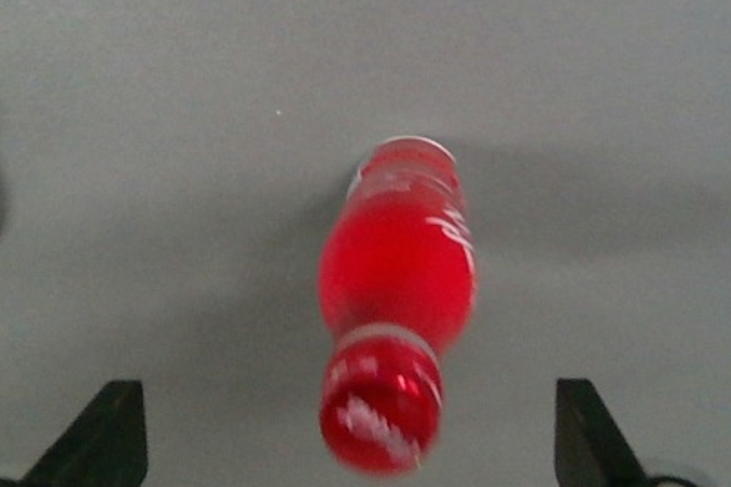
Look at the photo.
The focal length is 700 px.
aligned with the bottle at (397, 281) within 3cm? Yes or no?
yes
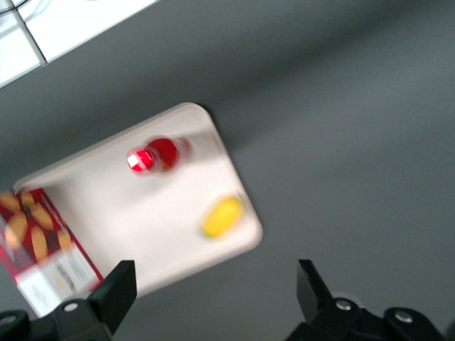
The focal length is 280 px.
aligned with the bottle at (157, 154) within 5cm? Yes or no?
no
